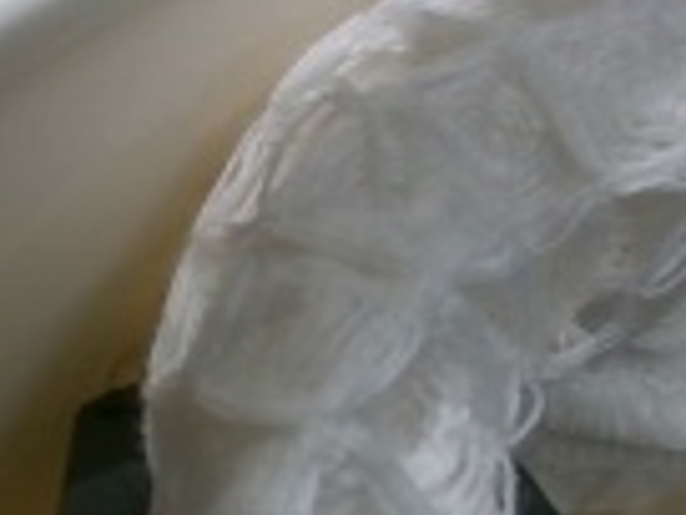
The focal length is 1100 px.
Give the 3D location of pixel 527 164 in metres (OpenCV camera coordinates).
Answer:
(0.013, -0.007, 0.085)

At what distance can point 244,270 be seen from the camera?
8.1 cm

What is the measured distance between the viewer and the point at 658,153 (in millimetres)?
87

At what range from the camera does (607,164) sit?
86 millimetres

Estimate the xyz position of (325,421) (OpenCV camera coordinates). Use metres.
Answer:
(-0.001, 0.011, 0.073)

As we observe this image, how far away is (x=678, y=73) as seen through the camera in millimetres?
92

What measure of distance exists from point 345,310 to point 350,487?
0.013 m

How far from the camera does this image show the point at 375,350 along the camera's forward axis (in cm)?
7.6

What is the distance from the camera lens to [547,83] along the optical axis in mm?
89

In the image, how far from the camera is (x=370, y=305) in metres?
0.078

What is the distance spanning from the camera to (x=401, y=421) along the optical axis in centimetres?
7.5

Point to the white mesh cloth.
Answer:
(648, 214)

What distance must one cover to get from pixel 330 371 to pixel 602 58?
0.115 ft

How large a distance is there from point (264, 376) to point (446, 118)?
0.082 ft
